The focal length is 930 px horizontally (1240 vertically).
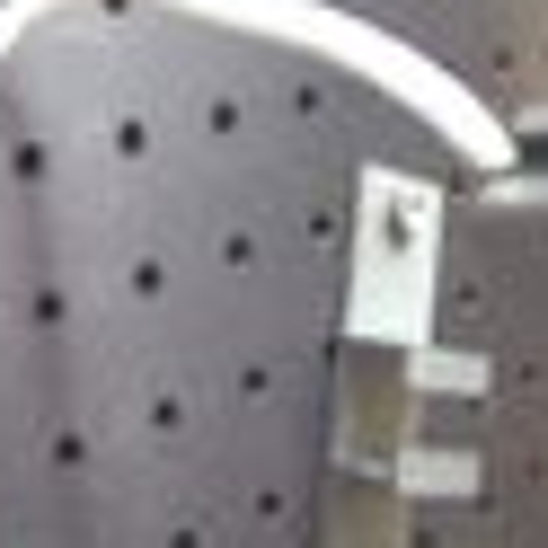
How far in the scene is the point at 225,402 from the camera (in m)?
0.223

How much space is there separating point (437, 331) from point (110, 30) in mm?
113

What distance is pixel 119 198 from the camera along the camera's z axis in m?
0.206

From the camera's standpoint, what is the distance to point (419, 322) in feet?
0.822

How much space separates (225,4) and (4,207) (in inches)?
2.62

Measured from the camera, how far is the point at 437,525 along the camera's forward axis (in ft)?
0.861

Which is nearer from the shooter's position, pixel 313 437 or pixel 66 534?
pixel 66 534

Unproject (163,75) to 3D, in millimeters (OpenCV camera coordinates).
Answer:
(-25, -34, 210)

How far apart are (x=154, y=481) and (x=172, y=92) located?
2.66 inches

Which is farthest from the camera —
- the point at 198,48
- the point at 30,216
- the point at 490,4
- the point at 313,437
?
the point at 490,4

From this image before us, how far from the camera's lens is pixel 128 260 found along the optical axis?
0.681 ft

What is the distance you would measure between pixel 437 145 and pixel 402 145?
13 mm

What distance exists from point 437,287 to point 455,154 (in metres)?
0.029

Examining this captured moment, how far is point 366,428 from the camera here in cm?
24.1

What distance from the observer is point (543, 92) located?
282 mm

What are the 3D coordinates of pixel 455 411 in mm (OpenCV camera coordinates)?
(52, 30, 265)

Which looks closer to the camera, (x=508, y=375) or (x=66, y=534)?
(x=66, y=534)

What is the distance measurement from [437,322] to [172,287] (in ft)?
0.273

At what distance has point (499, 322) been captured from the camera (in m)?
0.274

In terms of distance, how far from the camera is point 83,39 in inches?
7.84

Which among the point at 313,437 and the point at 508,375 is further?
the point at 508,375

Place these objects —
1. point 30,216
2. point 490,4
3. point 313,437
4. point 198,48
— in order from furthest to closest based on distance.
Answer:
1. point 490,4
2. point 313,437
3. point 198,48
4. point 30,216

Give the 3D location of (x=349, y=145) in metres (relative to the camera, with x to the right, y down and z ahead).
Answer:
(0.019, -0.025, 0.240)
